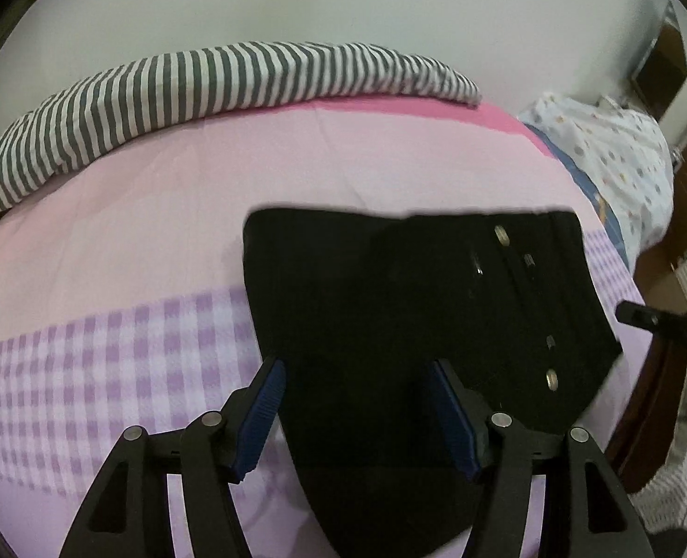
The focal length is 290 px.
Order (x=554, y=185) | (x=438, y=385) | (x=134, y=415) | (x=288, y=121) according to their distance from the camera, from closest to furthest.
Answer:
(x=438, y=385)
(x=134, y=415)
(x=288, y=121)
(x=554, y=185)

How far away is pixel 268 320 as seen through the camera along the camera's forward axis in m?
0.160

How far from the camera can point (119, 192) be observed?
219 mm

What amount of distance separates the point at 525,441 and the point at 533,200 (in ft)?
1.286

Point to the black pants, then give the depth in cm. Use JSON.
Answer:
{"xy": [378, 317], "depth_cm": 16.5}

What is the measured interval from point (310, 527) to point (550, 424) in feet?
0.564

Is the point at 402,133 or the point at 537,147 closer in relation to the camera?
the point at 402,133

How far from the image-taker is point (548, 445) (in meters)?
0.060

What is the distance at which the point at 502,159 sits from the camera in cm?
37.1

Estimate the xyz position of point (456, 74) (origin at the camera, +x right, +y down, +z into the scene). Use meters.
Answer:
(0.200, -0.372, 0.394)

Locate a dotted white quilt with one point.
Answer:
(625, 159)

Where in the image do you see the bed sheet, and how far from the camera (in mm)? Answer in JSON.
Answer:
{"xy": [122, 261], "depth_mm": 185}

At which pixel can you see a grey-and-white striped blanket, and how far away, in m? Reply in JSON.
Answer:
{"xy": [178, 89], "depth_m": 0.227}

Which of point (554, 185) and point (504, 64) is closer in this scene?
point (554, 185)

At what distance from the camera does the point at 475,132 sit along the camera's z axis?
0.388m

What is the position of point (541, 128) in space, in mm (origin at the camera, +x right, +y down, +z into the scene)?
(535, -418, 568)

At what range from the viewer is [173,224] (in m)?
0.211

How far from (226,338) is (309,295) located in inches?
2.51

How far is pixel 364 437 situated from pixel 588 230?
1.570ft

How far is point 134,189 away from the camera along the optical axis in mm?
224

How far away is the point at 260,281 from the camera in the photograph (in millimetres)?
170
